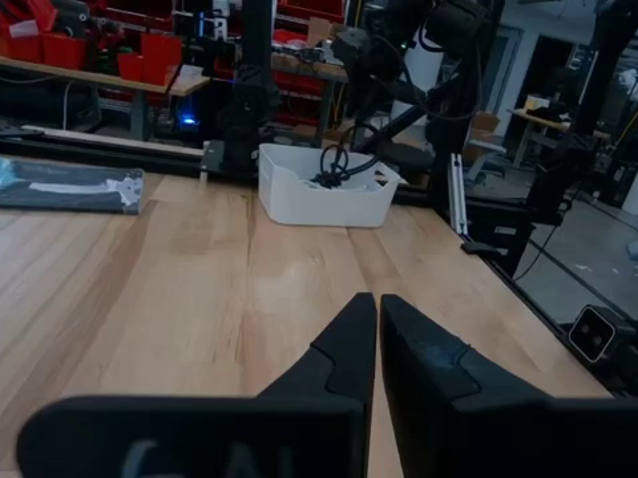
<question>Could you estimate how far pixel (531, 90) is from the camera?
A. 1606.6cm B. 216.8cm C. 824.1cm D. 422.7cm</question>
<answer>D</answer>
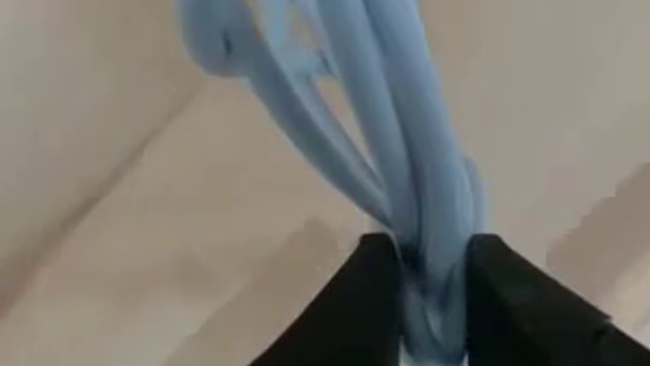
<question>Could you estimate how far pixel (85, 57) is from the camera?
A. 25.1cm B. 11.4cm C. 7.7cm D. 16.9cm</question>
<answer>D</answer>
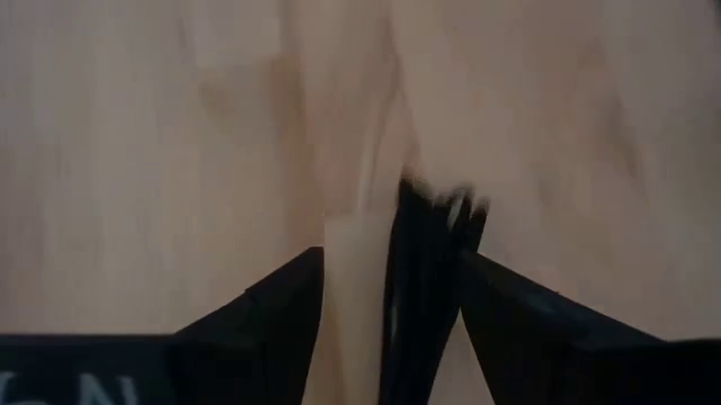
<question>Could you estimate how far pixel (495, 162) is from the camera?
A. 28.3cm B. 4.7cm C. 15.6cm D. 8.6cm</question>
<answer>C</answer>
